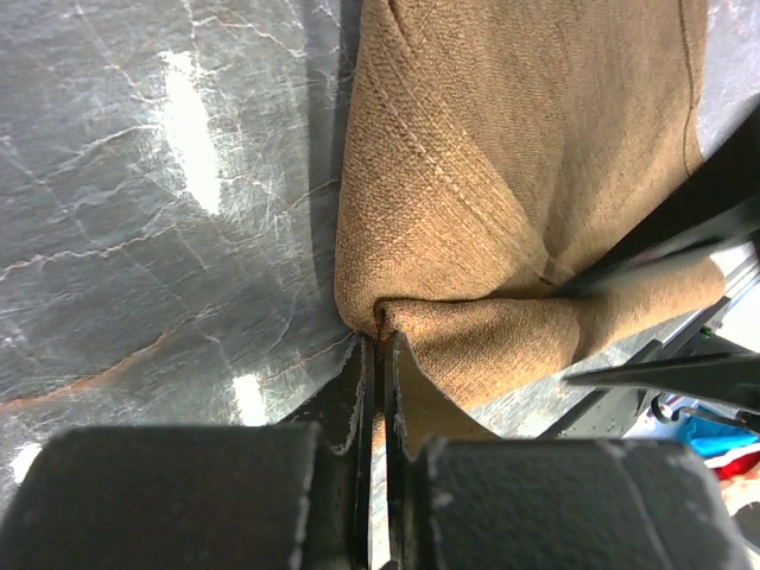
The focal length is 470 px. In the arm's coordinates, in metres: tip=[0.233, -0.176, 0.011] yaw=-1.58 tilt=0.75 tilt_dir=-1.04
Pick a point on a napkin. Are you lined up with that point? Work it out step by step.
Napkin: pixel (511, 178)
Where the gripper would land if it went straight down: (367, 334)
Offset right in the picture ≈ 0.066 m
Offset up in the picture ≈ 0.040 m
Picture right, in the arm's axes = (cos(yaw), sin(yaw)) = (cos(-1.58), sin(-1.58)) = (-0.009, -1.000)
Picture up, in the arm's axes = (-sin(yaw), cos(yaw)) = (1.000, -0.009)
Move = offset right × picture right + offset up × picture up = 0.066 × (-0.009, -1.000) + 0.040 × (1.000, -0.009) = (0.039, -0.066) m
Target = tip + move = (0.233, -0.176) + (0.039, -0.066) = (0.272, -0.242) m
Distance to move = √(0.039² + (-0.066)²) = 0.077 m
Lined up (within 0.02 m)? 0.077 ≥ 0.02, so no
